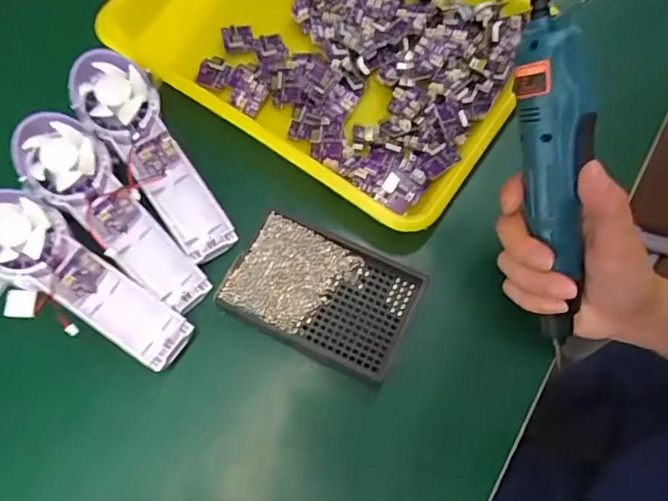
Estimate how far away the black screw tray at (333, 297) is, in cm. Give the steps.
Opposite edges: (238, 257), (403, 334)
True size across the view ≈ 13.7 cm
Size in pixels = √((403 - 238)² + (334 - 257)²) = 182 px
Focal length ≈ 490 px
Depth = focal length × true size / size in pixels = 490 × 13.7 / 182 = 36.9 cm
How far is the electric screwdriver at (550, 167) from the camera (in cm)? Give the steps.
Opposite edges: (547, 16), (570, 280)
True size across the view ≈ 16.8 cm
Size in pixels = √((570 - 547)² + (280 - 16)²) = 265 px
Depth = focal length × true size / size in pixels = 490 × 16.8 / 265 = 31.1 cm
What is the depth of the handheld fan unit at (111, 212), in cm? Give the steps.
Opposite edges: (18, 125), (210, 290)
True size across the view ≈ 19.7 cm
Size in pixels = √((210 - 18)² + (290 - 125)²) = 253 px
Depth = focal length × true size / size in pixels = 490 × 19.7 / 253 = 38.2 cm
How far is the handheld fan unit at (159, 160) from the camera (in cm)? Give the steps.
Opposite edges: (88, 50), (206, 262)
True size across the view ≈ 19.2 cm
Size in pixels = √((206 - 88)² + (262 - 50)²) = 243 px
Depth = focal length × true size / size in pixels = 490 × 19.2 / 243 = 38.7 cm
